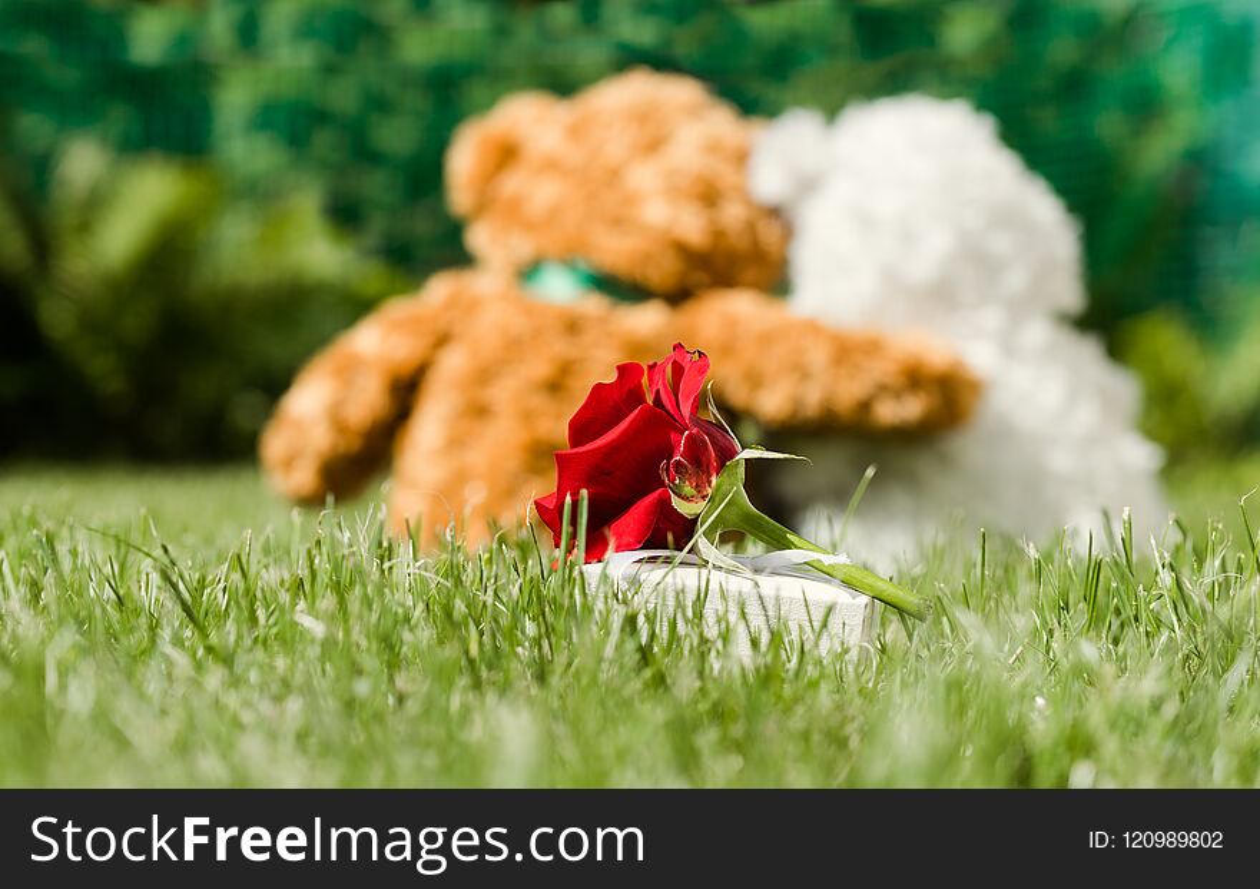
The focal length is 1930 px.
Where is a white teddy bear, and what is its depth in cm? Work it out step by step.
Pixel: (970, 289)
Edge pixels: (849, 109), (1051, 534)
Span in the image = √((1051 - 849)² + (534 - 109)²) = 471 px
Physical span ≈ 18.1 cm
Depth = focal length × physical span / span in the image = 1930 × 18.1 / 471 = 74.2 cm
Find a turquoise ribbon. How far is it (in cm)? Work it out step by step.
Pixel: (576, 282)
Edge pixels: (521, 275), (652, 295)
Span in the image = √((652 - 521)² + (295 - 275)²) = 133 px
Physical span ≈ 5.3 cm
Depth = focal length × physical span / span in the image = 1930 × 5.3 / 133 = 76.9 cm
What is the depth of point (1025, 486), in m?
0.72
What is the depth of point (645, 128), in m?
0.78
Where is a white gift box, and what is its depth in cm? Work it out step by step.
Pixel: (743, 597)
Edge pixels: (583, 569), (869, 620)
Span in the image = √((869 - 583)² + (620 - 569)²) = 291 px
Physical span ≈ 7.5 cm
Depth = focal length × physical span / span in the image = 1930 × 7.5 / 291 = 49.7 cm
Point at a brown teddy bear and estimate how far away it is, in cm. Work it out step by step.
Pixel: (633, 299)
Edge pixels: (278, 408), (782, 254)
Span in the image = √((782 - 278)² + (408 - 254)²) = 527 px
Physical span ≈ 20.0 cm
Depth = focal length × physical span / span in the image = 1930 × 20.0 / 527 = 73.2 cm
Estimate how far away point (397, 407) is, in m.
0.73
